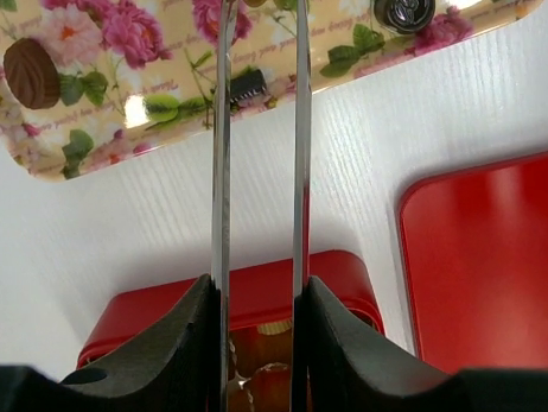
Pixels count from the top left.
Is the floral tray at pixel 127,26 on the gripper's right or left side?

left

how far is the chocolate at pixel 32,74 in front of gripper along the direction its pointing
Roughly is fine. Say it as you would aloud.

thirteen centimetres

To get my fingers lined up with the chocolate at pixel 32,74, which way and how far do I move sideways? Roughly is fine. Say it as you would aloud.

left by twelve centimetres

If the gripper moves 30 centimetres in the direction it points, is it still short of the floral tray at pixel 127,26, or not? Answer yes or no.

no

